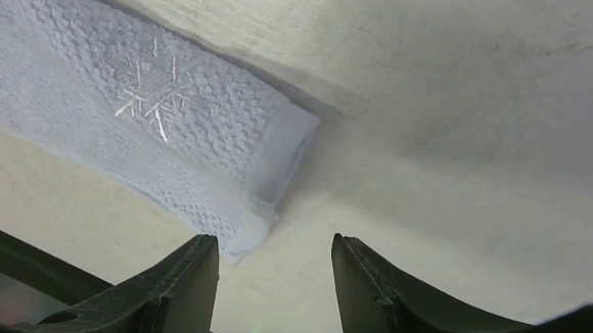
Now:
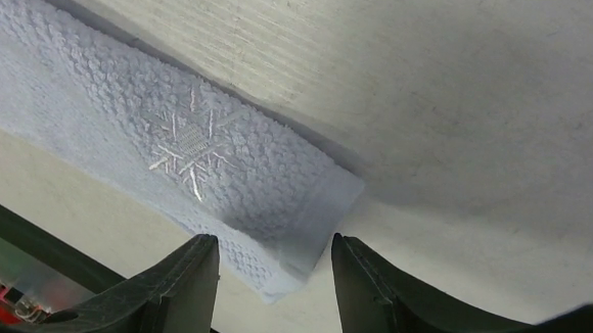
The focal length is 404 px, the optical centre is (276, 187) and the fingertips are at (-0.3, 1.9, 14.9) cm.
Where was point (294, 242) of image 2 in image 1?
[255, 178]
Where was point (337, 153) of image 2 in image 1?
[294, 96]
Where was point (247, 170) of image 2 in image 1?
[211, 107]
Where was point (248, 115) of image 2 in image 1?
[209, 60]
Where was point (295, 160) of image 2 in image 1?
[255, 96]
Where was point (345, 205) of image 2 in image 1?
[302, 138]
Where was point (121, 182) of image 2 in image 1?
[81, 153]
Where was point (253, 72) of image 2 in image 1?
[215, 20]
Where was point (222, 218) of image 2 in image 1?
[188, 156]
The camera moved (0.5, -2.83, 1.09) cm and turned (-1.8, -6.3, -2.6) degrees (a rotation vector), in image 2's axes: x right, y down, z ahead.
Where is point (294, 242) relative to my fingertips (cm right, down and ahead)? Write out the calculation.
Same point in image 1: (255, 178)
Lens distortion: small
Without the rotation = (255, 178) rotated by (1.8, 6.3, 2.6) degrees = (300, 165)
Shift in y = 165 - 242 = -77 px
Pixels from centre = 165 - 187 = -22 px
Depth = (focal length × move down - pixels from centre × move ahead) / shift = (404 × (-2.83) - (-22) × 1.09) / (-77) = (-1143.32 - (-23.98)) / (-77) = -1119.34 / (-77) = 14.5 cm
Right of the camera = (x - centre x) × depth / focal length = (294 - 276) × 14.5 / 404 = 0.6 cm
Down from the camera = (y - centre y) × depth / focal length = (242 - 187) × 14.5 / 404 = 2.0 cm
From the fingertips = (right, down, depth) - fingertips = (0.6, 2.0, 14.5) - (-0.3, 1.9, 14.9) = (0.9, 0.1, -0.4) cm
Is that point where the fingertips would close? yes
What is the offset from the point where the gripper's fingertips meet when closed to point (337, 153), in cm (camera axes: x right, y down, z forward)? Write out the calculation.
Same point in image 1: (294, 96)
Lens distortion: small
Without the rotation = (294, 96) rotated by (1.8, 6.3, 2.6) degrees = (344, 83)
Shift in y = 83 - 153 = -70 px
Pixels from centre = 83 - 187 = -104 px
Depth = (focal length × move down - pixels from centre × move ahead) / shift = (404 × (-2.83) - (-104) × 1.09) / (-70) = (-1143.32 - (-113.36)) / (-70) = -1029.96 / (-70) = 14.7 cm
Right of the camera = (x - centre x) × depth / focal length = (337 - 276) × 14.7 / 404 = 2.2 cm
Down from the camera = (y - centre y) × depth / focal length = (153 - 187) × 14.7 / 404 = -1.2 cm
From the fingertips = (right, down, depth) - fingertips = (2.2, -1.2, 14.7) - (-0.3, 1.9, 14.9) = (2.5, -3.1, -0.2) cm
Is that point where the fingertips would close? no
